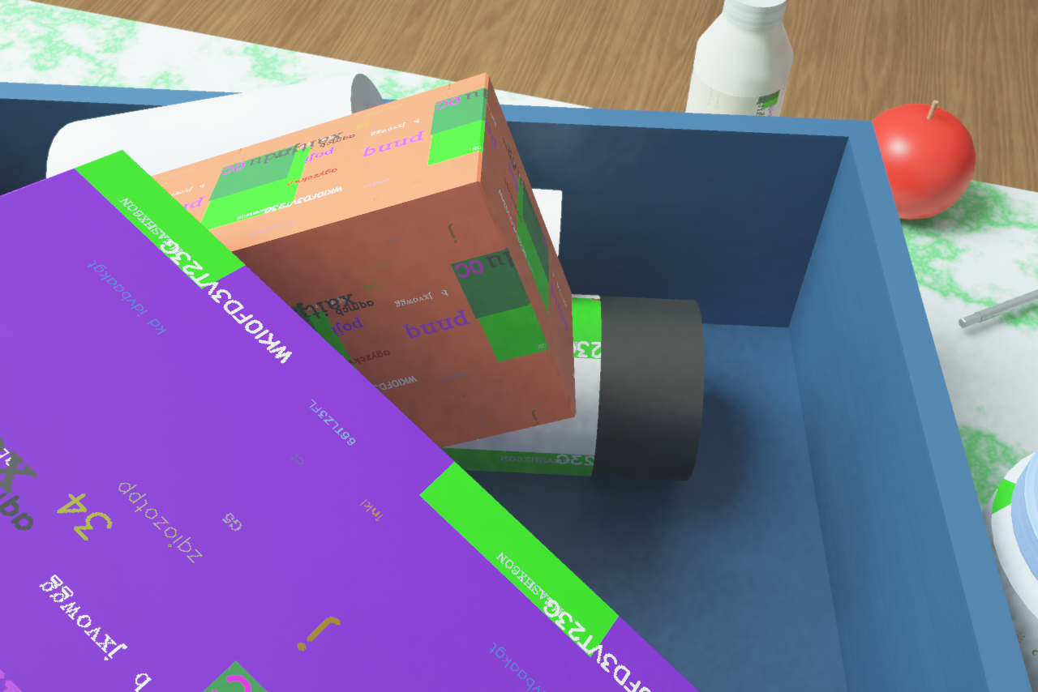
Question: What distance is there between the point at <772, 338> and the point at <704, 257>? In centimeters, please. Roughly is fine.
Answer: 6 cm

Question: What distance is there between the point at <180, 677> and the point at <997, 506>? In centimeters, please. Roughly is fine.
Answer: 26 cm

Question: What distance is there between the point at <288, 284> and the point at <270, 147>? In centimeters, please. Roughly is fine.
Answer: 6 cm

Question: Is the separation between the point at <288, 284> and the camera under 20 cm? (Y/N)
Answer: N

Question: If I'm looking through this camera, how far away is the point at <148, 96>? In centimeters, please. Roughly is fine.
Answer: 44 cm

